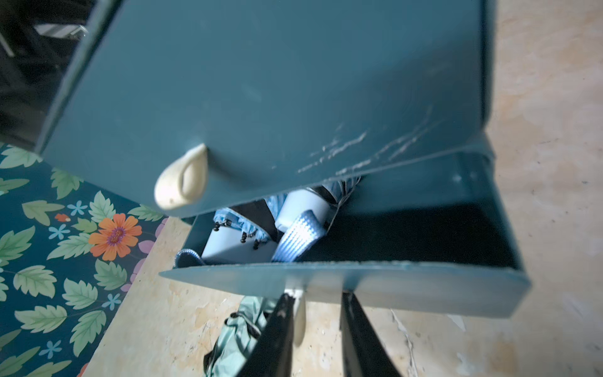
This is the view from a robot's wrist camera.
Right now, the white handle at 181,185 is 7.1 centimeters from the gripper tips.
